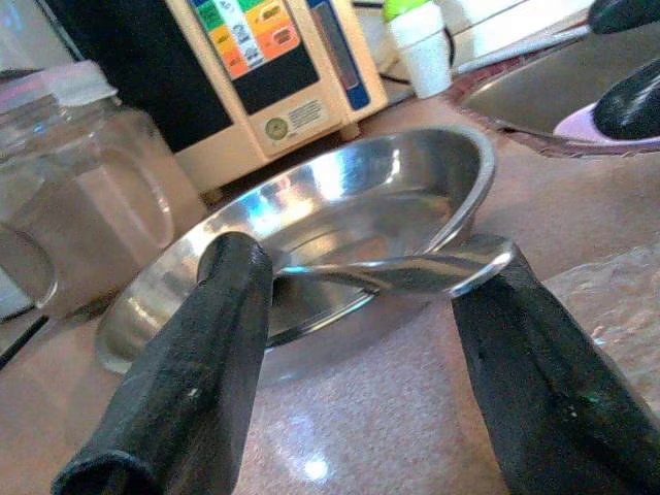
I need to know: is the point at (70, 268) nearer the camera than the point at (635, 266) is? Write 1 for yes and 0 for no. 0
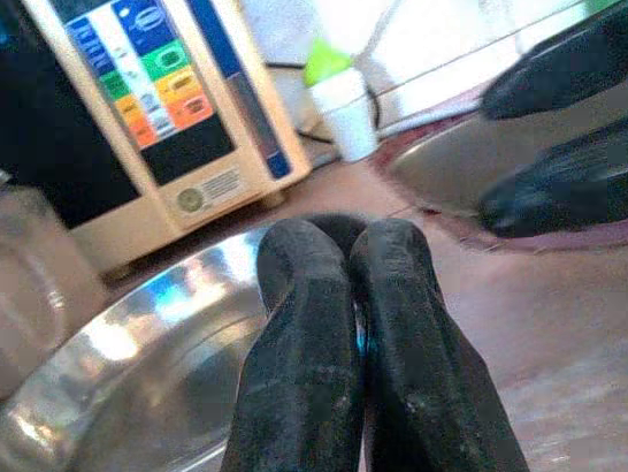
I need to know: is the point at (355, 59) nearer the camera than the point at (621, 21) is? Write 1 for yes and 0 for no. 0
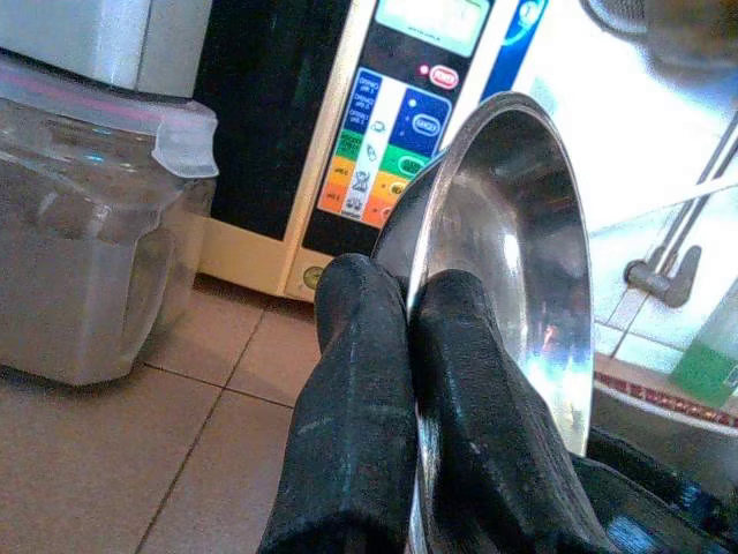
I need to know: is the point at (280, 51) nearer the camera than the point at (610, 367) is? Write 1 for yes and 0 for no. 1
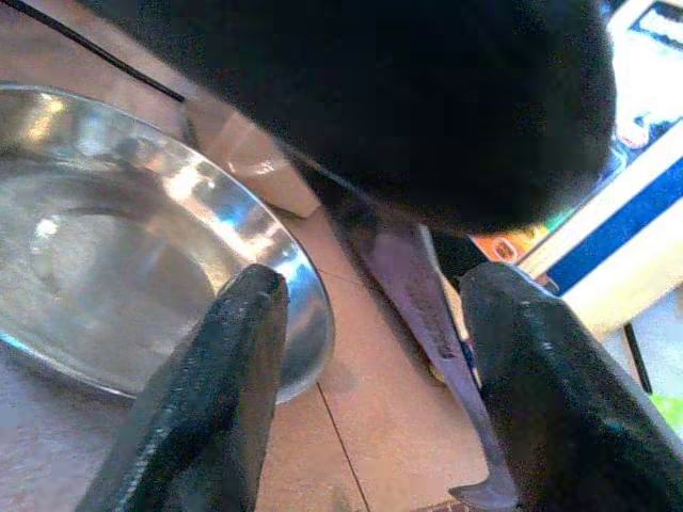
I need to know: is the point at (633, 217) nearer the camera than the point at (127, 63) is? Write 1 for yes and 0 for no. 1
